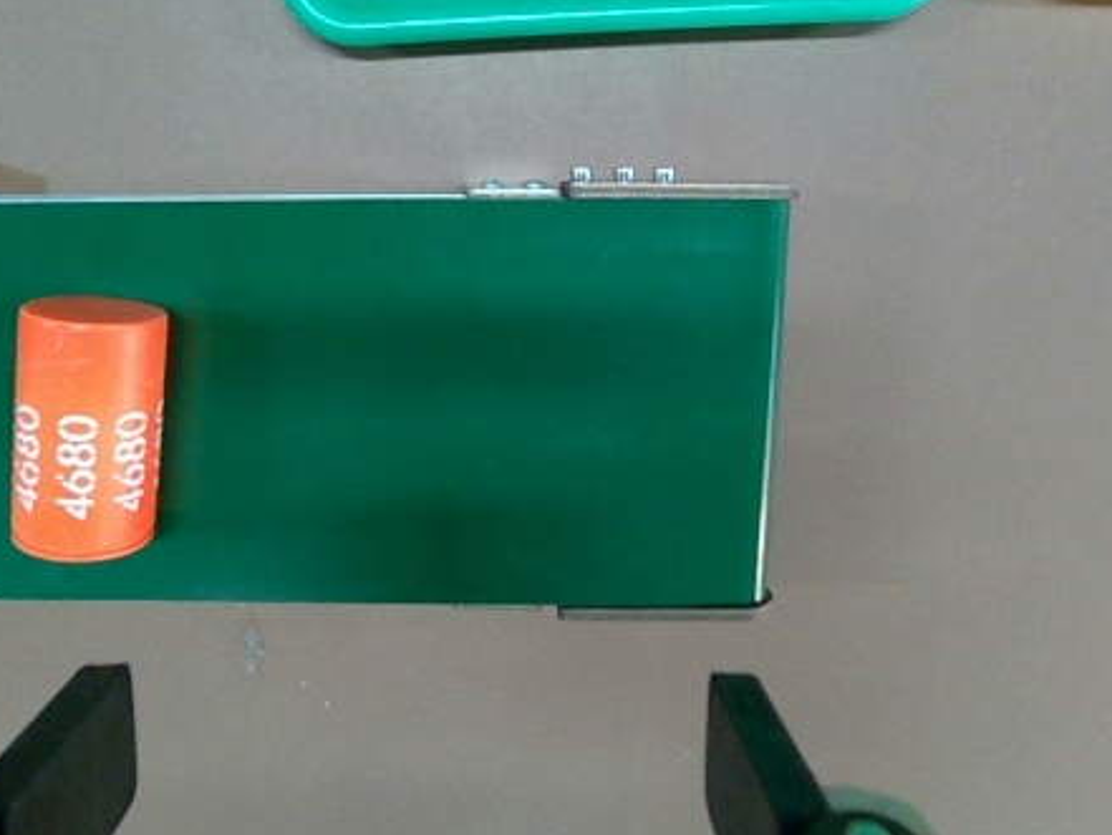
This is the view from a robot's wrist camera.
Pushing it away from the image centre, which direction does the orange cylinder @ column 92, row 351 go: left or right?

left

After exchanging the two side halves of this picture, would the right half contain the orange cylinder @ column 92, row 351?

yes

